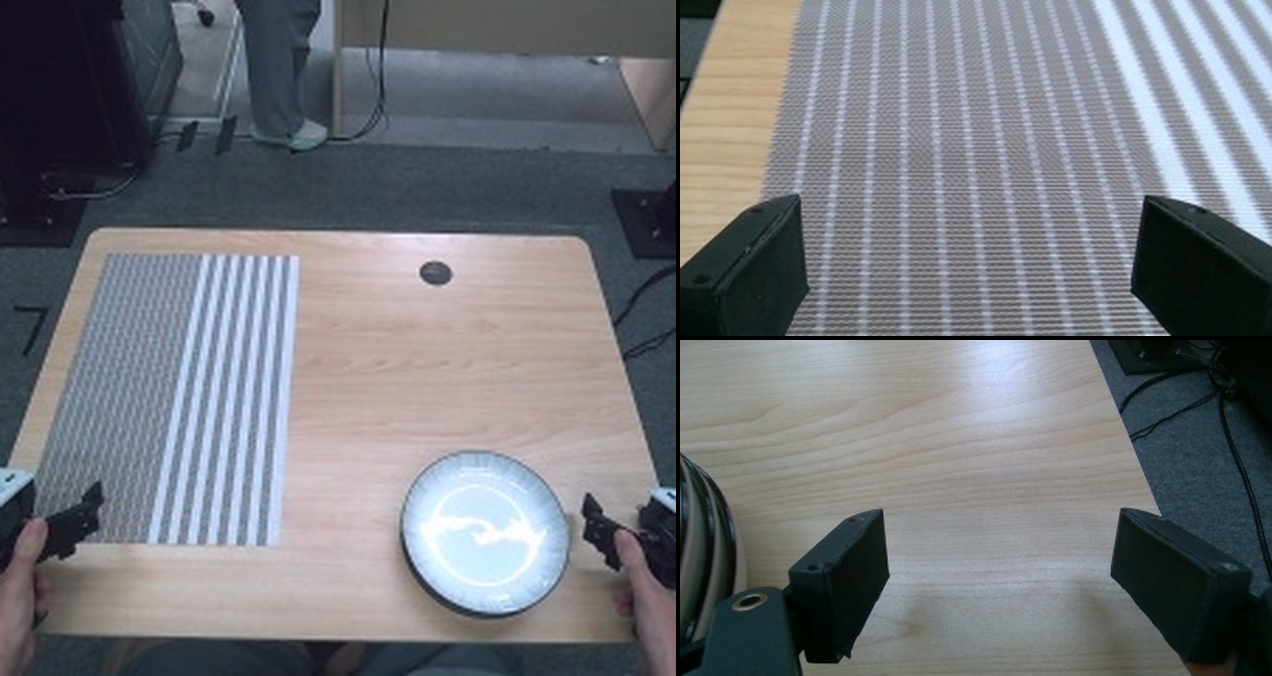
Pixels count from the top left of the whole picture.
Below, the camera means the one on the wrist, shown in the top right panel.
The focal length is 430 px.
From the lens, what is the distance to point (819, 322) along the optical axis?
123mm

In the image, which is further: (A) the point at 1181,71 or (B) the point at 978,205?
(A) the point at 1181,71

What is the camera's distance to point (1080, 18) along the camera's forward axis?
0.233 m

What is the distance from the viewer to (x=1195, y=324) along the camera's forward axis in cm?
8.1

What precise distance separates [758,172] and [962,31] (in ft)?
0.384

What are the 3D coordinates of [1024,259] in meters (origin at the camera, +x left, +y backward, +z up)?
(-0.016, -0.146, -0.031)

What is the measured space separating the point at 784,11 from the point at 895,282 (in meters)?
0.148

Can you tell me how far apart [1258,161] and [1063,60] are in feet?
0.302

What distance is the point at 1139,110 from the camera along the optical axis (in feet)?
0.651

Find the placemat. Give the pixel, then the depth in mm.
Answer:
(989, 105), 186 mm

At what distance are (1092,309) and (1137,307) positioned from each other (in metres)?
0.016

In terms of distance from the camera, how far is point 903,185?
156 mm

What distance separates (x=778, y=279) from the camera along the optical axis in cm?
7.8

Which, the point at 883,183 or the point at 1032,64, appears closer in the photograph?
the point at 883,183

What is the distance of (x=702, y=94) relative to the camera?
0.553 ft

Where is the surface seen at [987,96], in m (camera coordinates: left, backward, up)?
(-0.004, -0.189, 0.030)

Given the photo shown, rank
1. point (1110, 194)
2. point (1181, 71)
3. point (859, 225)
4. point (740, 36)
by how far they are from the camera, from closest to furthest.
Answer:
point (859, 225), point (1110, 194), point (740, 36), point (1181, 71)

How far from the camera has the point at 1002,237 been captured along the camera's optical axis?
0.493 feet
